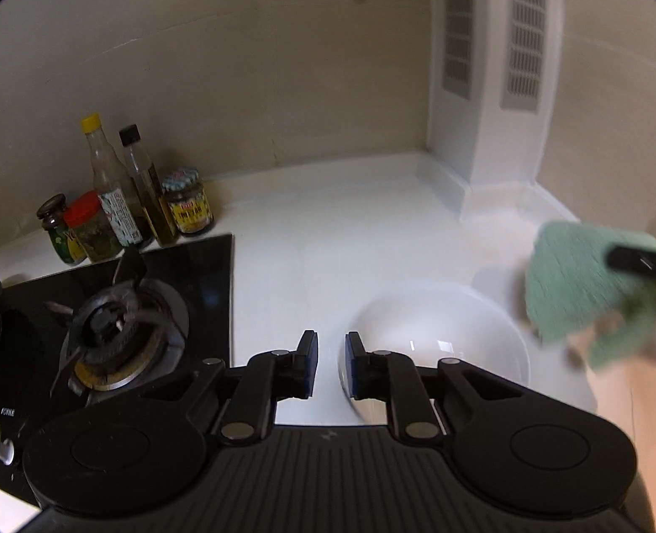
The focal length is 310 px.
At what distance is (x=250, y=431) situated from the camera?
6.1cm

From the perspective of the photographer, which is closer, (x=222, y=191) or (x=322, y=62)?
(x=322, y=62)

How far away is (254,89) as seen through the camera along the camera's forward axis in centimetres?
42.0

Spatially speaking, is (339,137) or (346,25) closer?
(346,25)

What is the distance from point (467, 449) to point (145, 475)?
64 mm

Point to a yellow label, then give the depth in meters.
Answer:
(188, 205), 0.432 meters

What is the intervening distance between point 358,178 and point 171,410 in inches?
20.85

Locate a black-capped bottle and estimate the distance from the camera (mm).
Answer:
(141, 181), 382 mm

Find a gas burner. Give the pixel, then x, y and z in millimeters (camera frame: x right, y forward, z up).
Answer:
(117, 326), at (-238, 292, -68)

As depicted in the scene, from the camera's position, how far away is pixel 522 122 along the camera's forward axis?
375mm

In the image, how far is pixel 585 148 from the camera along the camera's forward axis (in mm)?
318

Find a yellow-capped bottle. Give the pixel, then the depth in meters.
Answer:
(106, 181), 0.368 meters

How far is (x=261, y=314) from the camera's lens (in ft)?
1.16

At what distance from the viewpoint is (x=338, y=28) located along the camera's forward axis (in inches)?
14.78

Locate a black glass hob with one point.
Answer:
[197,293]

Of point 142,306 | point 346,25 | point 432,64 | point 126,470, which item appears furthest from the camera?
point 432,64

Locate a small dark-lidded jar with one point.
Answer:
(59,235)

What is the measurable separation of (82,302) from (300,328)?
1.128 ft

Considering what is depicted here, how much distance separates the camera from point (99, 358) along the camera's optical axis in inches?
10.12

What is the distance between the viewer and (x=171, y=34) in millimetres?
325

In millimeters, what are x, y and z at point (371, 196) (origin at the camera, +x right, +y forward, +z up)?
(74, 526, 119)

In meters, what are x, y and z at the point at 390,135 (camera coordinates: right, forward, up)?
(0.109, 0.516, 0.231)

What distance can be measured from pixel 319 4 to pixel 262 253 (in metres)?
0.39
